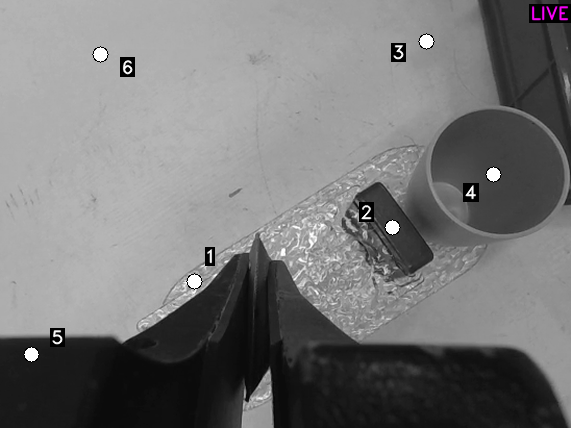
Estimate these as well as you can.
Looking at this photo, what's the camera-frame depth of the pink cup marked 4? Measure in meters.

0.288 m

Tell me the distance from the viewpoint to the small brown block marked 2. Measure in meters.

0.253 m

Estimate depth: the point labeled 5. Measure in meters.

0.032 m

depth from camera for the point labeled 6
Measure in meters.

0.386 m

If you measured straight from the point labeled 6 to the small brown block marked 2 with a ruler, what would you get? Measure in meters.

0.320 m

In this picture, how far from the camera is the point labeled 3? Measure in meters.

0.377 m

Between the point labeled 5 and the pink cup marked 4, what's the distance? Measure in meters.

0.307 m

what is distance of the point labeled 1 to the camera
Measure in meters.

0.331 m

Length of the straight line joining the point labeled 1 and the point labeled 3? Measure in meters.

0.297 m

